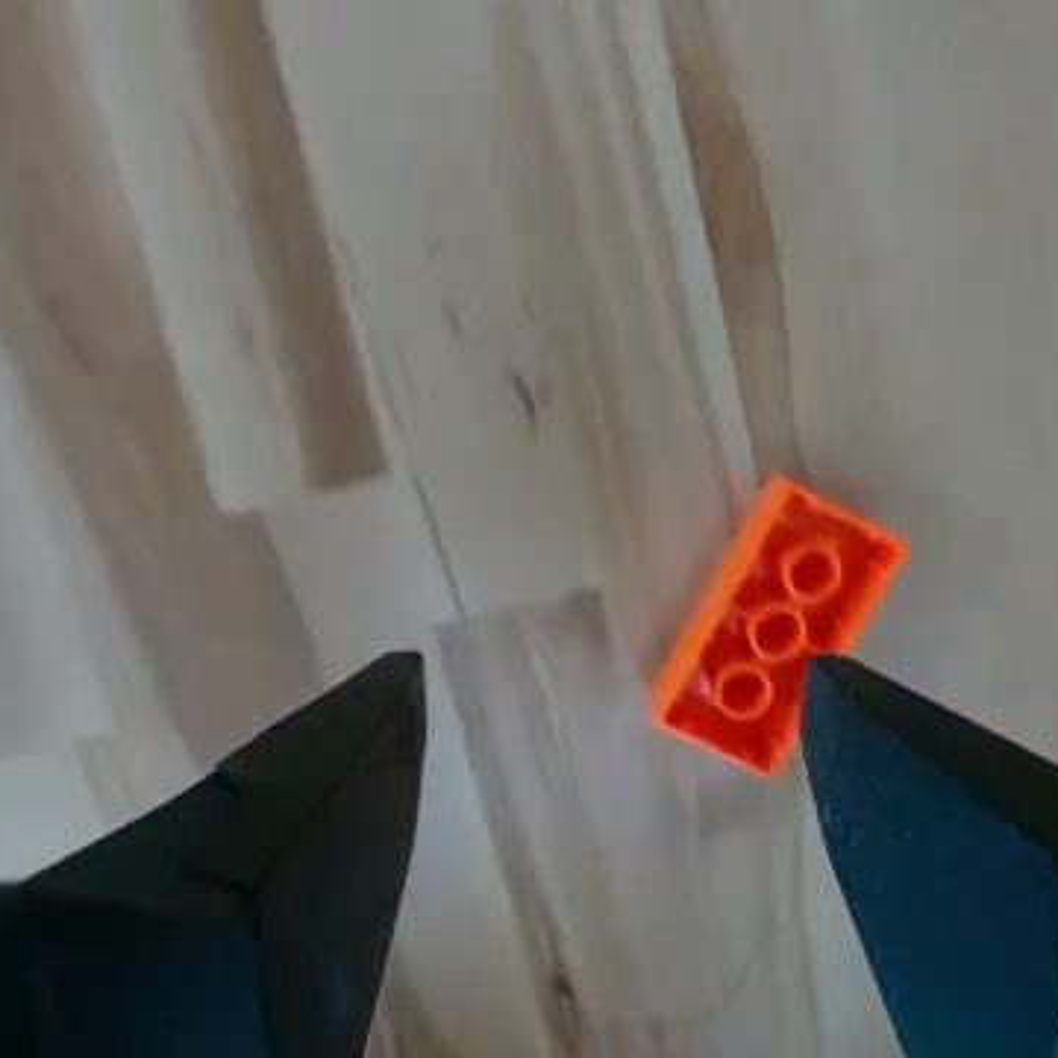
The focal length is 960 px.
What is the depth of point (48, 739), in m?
0.25
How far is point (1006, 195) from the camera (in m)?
0.22
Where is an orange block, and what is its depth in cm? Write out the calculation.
Location: (812, 559)
Edge pixels: (704, 745), (842, 508)
Span in pixels = sqrt((842 - 704)^2 + (745 - 508)^2) = 274 px
True span ≈ 6.3 cm
Distance from the camera = focal length * true span / span in pixels = 960 * 6.3 / 274 = 22.1 cm
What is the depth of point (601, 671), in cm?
24.2
